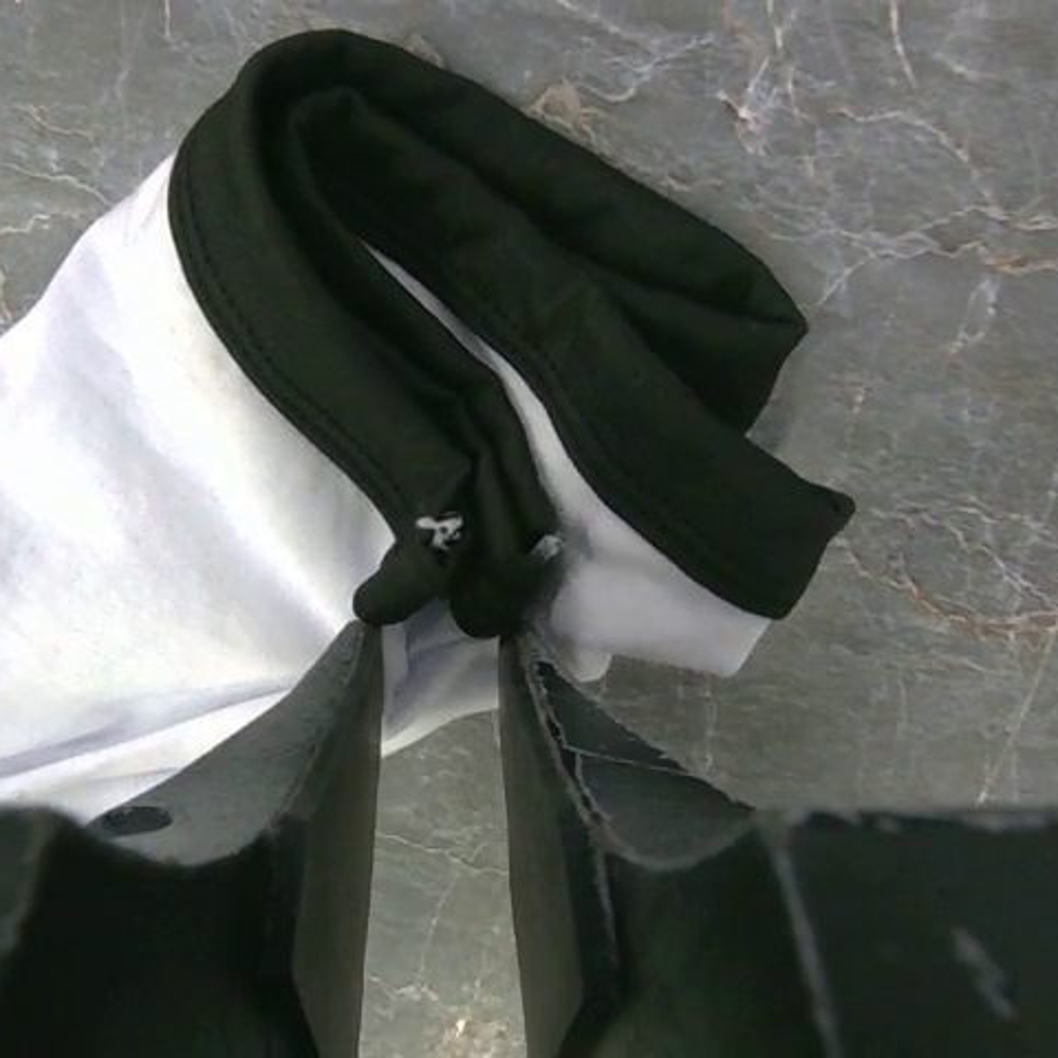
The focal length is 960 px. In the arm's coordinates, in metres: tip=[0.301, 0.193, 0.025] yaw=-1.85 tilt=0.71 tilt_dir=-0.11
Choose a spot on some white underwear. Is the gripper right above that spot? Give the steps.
White underwear: pixel (7, 596)
Where the gripper would land: (441, 639)
Gap right in the image ≈ -0.069 m
Gap up in the image ≈ 0.006 m
Image right, in the arm's axes = (cos(yaw), sin(yaw)) = (cos(-1.85), sin(-1.85)) = (-0.276, -0.961)
Image up, in the arm's axes = (-sin(yaw), cos(yaw)) = (0.961, -0.276)
Move = gap right × image right + gap up × image up = -0.069 × (-0.276, -0.961) + 0.006 × (0.961, -0.276) = (0.025, 0.065) m
Goal = tip + move = (0.301, 0.193) + (0.025, 0.065) = (0.326, 0.258) m
Distance to move = √(0.025² + 0.065²) = 0.070 m
Lined up (within 0.02 m)? 0.070 ≥ 0.02, so no
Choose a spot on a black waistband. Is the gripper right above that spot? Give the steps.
Black waistband: pixel (492, 243)
Where the gripper would land: (441, 639)
Gap right in the image ≈ 0.007 m
Gap up in the image ≈ 0.060 m
Image right, in the arm's axes = (cos(yaw), sin(yaw)) = (cos(-1.85), sin(-1.85)) = (-0.276, -0.961)
Image up, in the arm's axes = (-sin(yaw), cos(yaw)) = (0.961, -0.276)
Move = gap right × image right + gap up × image up = 0.007 × (-0.276, -0.961) + 0.060 × (0.961, -0.276) = (0.056, -0.023) m
Goal = tip + move = (0.301, 0.193) + (0.056, -0.023) = (0.357, 0.170) m
Distance to move = √(0.056² + (-0.023)²) = 0.061 m
Lined up (within 0.02 m)? 0.061 ≥ 0.02, so no
